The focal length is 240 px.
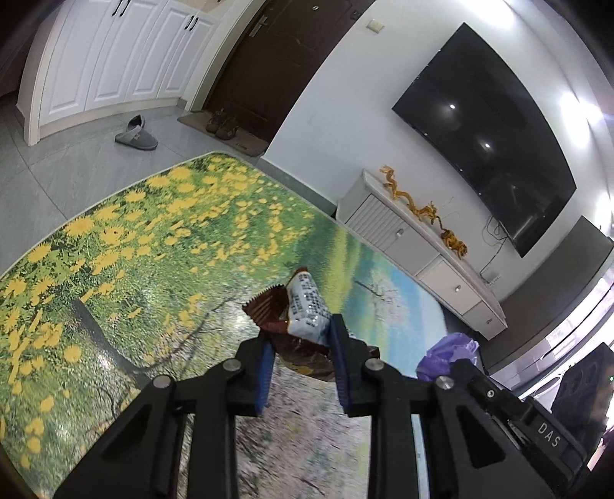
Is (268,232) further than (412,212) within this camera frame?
No

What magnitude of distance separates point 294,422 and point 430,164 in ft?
5.035

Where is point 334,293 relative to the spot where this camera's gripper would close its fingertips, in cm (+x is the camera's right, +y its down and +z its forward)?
(4.1, 1.0, 17.8)

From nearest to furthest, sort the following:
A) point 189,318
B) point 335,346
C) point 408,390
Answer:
1. point 408,390
2. point 335,346
3. point 189,318

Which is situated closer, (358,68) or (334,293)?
(334,293)

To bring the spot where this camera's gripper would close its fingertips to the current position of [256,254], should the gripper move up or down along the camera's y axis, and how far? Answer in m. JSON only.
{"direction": "up", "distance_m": 0.040}

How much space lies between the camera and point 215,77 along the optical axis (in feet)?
5.295

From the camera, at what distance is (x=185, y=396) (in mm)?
62

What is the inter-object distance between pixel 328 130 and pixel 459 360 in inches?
57.01

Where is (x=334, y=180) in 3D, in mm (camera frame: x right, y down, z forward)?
(196, -507, 1469)

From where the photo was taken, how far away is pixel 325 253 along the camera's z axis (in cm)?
35.7

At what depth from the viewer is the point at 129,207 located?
21.1 centimetres

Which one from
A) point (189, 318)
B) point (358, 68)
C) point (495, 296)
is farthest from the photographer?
point (495, 296)

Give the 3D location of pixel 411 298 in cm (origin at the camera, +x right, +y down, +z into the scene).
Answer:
(21.1, 7.6, 42.2)

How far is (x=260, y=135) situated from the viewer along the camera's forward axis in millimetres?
1934

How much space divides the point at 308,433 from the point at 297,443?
1.5cm

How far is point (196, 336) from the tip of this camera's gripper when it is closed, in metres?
0.102

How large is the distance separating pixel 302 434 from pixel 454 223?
170.0 centimetres

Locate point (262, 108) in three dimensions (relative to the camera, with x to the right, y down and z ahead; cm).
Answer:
(-37.4, -135.8, 178.7)

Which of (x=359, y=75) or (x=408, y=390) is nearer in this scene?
(x=408, y=390)

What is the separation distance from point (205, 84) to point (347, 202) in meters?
1.731

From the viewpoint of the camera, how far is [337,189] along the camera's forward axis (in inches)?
58.98

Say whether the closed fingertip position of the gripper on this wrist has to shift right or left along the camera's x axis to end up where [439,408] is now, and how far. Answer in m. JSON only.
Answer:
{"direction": "right", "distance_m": 0.043}

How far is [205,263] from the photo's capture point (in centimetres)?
22.8

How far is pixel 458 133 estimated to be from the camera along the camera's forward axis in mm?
1037

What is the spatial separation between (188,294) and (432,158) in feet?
4.994

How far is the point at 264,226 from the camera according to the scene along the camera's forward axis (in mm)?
321
